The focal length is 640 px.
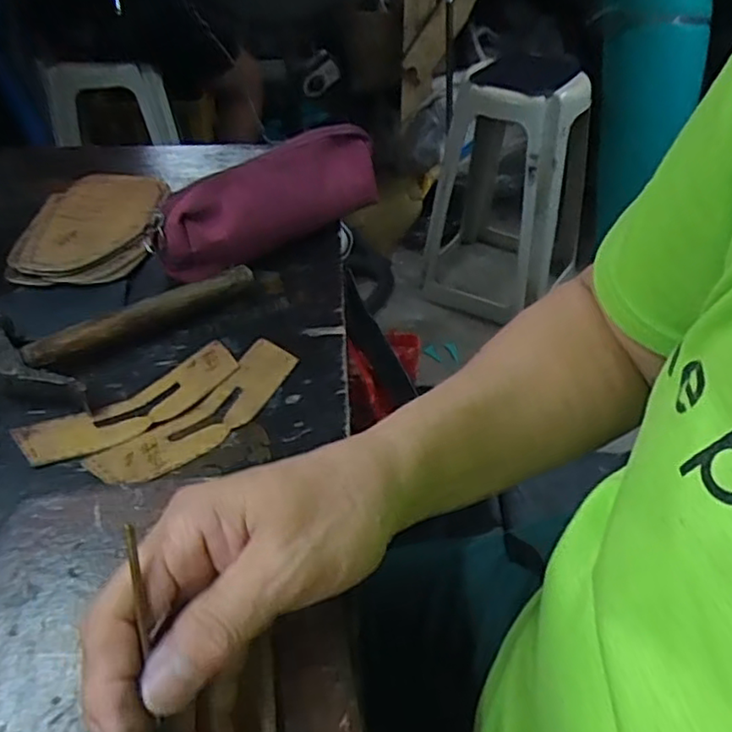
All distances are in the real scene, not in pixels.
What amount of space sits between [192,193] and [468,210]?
58.37 inches

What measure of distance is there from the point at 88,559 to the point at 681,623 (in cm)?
25.6

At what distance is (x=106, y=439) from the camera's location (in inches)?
15.32

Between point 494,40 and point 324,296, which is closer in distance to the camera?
point 324,296

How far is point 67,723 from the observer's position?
252 millimetres

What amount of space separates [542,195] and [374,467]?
50.80 inches

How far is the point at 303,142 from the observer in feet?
1.740

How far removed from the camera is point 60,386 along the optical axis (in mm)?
401

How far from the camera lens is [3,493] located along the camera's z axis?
360 millimetres

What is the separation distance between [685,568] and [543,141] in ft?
4.129

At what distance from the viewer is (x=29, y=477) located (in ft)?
1.204

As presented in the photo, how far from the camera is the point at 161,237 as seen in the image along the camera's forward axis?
480 millimetres

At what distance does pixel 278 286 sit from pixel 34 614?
0.961 feet

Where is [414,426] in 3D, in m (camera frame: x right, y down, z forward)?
(0.021, 0.026, 0.274)

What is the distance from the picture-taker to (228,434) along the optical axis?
39.2 cm

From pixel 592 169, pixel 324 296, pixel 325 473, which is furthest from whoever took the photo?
pixel 592 169

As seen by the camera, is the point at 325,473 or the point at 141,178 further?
the point at 141,178

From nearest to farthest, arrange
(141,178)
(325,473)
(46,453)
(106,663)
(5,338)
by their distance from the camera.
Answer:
1. (106,663)
2. (325,473)
3. (46,453)
4. (5,338)
5. (141,178)

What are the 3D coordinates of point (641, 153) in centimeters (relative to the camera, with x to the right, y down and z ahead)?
(66.9, -51.5, 156.0)

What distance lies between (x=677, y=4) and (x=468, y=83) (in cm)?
51.4

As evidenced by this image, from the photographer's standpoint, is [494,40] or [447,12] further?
[494,40]

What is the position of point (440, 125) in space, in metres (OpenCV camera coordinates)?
(0.219, -0.705, 1.885)

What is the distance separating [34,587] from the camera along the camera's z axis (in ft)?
0.975
